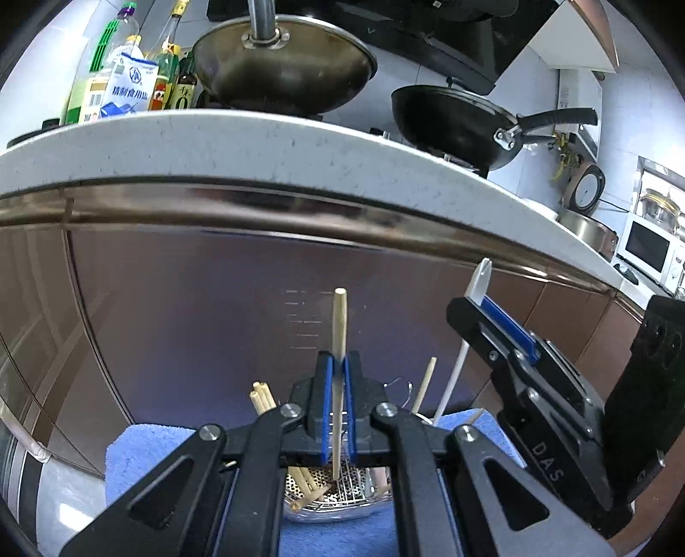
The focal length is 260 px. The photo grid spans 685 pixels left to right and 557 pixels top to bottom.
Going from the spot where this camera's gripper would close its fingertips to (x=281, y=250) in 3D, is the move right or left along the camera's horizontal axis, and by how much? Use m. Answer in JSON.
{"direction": "left", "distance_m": 0.041}

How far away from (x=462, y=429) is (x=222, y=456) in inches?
2.78

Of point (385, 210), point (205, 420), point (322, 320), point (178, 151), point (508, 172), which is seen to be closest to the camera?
point (178, 151)

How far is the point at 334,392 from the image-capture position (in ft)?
0.39

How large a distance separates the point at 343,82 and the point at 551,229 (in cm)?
36.6

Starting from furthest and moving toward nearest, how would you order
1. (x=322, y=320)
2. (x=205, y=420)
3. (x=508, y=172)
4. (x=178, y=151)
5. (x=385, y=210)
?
(x=508, y=172) > (x=205, y=420) > (x=322, y=320) > (x=385, y=210) > (x=178, y=151)

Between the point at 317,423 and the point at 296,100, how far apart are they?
1.432 ft

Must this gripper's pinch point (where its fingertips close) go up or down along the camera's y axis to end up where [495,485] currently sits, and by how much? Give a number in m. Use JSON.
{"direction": "down", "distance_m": 0.020}

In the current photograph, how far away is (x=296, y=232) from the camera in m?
0.18

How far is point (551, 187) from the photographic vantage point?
89.5cm

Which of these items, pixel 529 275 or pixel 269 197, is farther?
pixel 529 275

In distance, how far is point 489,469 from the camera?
0.05 meters

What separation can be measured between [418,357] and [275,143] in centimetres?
26.2

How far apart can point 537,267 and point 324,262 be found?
28.3 centimetres

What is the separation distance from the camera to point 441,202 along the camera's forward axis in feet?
0.62

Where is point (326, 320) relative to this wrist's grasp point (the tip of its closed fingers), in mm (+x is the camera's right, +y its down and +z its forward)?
(-11, -7, 98)

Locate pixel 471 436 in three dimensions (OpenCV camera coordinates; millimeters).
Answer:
(38, 43, 60)

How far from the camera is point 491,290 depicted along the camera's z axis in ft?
0.88

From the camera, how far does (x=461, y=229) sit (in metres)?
0.21

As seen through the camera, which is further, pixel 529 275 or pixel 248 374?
pixel 529 275

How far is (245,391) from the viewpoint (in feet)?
0.83

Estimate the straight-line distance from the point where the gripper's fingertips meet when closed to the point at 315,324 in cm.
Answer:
10.0

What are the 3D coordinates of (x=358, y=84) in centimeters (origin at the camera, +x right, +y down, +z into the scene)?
(3.3, -34.0, 34.1)

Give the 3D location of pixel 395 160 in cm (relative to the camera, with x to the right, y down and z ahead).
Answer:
(3.9, -8.9, 16.4)

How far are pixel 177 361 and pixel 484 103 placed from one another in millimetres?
580

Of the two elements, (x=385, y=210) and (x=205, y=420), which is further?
(x=205, y=420)

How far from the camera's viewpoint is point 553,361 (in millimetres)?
117
